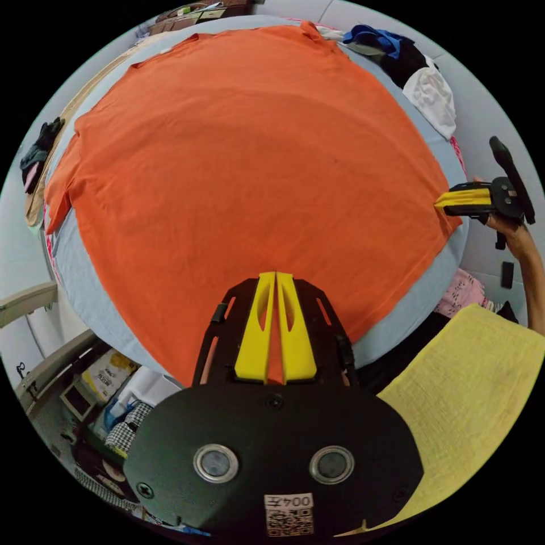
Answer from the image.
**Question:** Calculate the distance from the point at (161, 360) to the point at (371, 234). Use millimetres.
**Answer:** 470 mm

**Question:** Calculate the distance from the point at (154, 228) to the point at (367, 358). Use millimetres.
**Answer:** 521 mm

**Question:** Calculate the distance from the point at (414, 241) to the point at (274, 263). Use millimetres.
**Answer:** 315 mm

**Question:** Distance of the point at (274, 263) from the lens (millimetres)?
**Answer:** 241 mm

